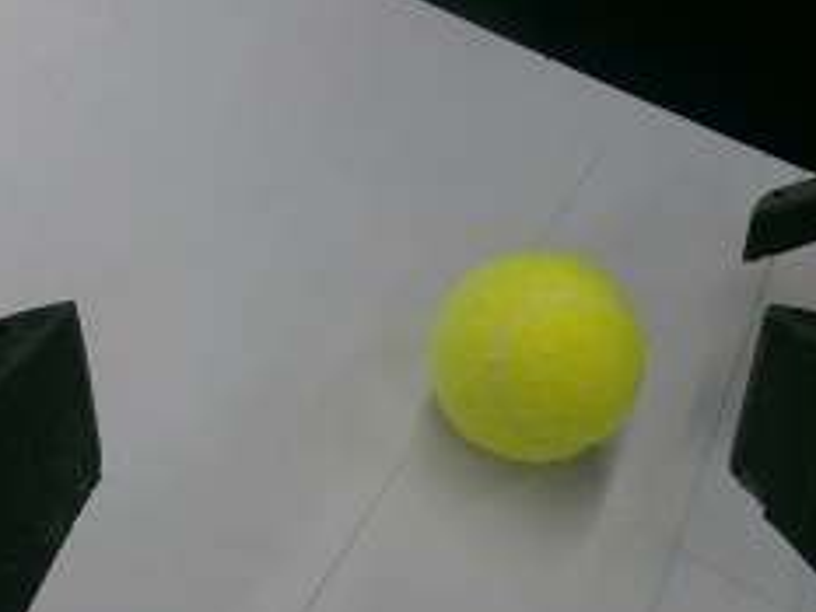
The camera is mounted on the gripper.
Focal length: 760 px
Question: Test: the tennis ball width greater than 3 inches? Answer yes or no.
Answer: no

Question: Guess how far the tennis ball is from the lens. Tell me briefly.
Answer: Relative to the camera, the tennis ball sits at a depth of 8.5 inches.

